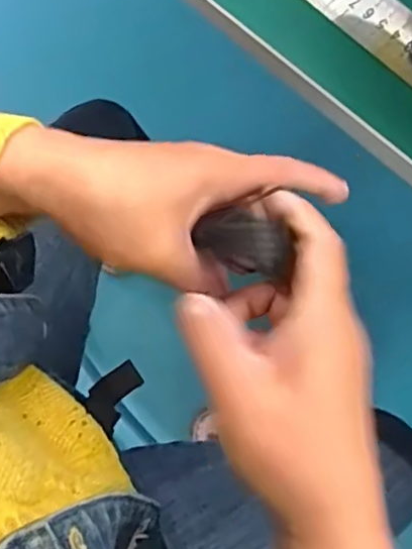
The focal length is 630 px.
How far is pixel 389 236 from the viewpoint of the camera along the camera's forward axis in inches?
39.67

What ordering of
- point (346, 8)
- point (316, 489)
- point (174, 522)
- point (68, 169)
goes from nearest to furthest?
point (316, 489)
point (68, 169)
point (346, 8)
point (174, 522)

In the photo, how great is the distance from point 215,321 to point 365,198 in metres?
0.804

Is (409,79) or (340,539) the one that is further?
(409,79)

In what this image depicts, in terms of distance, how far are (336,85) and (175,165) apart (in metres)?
0.140

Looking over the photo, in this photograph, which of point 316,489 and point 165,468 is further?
point 165,468

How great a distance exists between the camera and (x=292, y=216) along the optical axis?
26.7cm

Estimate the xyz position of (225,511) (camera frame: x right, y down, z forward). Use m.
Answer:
(0.014, 0.173, 0.489)

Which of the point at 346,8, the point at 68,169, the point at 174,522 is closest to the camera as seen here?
the point at 68,169

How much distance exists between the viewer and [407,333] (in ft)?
3.356

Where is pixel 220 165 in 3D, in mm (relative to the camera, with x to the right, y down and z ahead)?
(6, -49, 275)

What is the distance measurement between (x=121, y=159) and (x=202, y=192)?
0.039 meters

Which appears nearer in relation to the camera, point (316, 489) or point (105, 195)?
point (316, 489)

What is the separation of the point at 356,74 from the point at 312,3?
0.048 m

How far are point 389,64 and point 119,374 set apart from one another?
0.323 m

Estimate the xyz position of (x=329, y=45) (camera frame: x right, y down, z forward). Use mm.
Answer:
(72, -133, 357)

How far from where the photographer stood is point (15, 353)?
258 mm

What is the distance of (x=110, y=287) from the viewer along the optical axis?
3.470ft

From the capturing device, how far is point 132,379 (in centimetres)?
53.7

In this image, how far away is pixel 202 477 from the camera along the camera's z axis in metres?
0.501

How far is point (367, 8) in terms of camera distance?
13.73 inches

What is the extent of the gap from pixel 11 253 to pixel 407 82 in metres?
0.237

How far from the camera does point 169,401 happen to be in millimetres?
994
